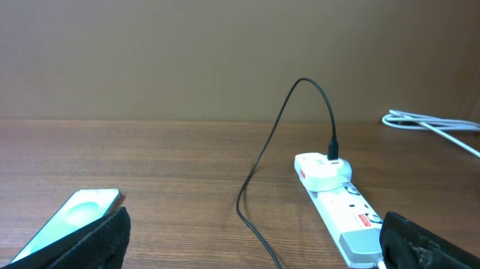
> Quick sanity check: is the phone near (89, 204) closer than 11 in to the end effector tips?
nope
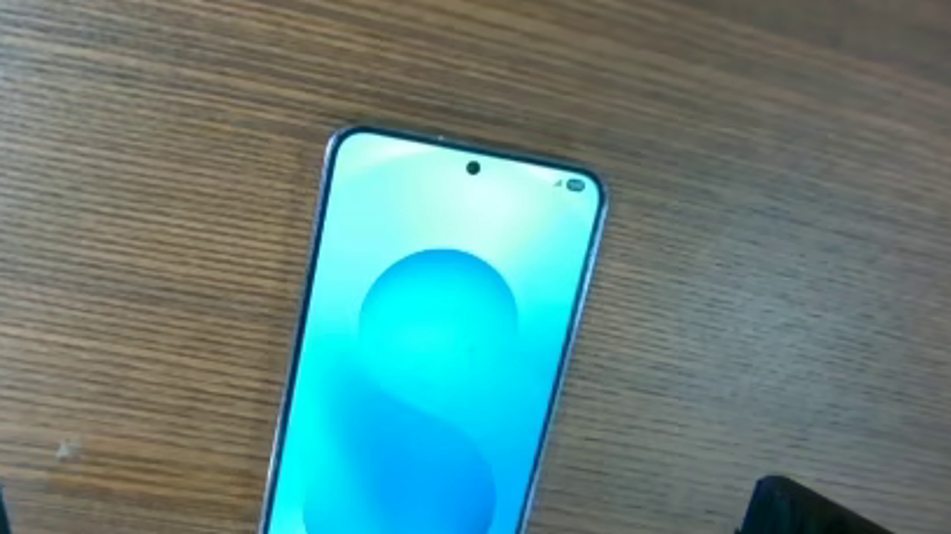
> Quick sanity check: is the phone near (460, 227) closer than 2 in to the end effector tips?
nope
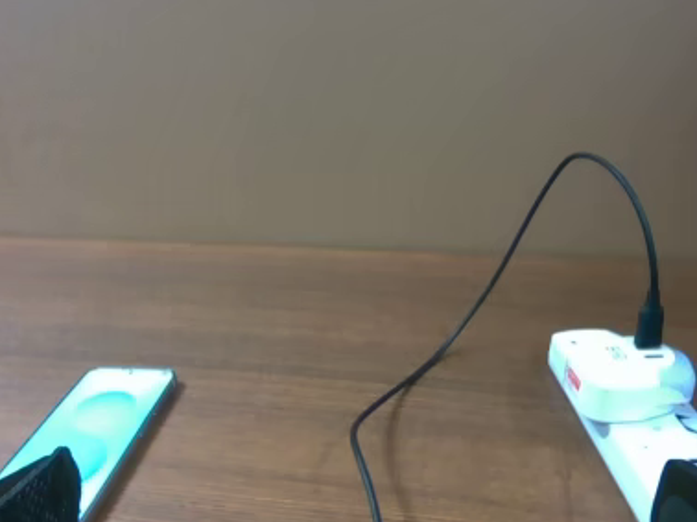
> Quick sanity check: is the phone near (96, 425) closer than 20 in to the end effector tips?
yep
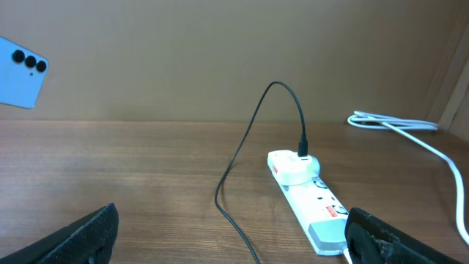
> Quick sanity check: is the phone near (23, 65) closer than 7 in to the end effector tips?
nope
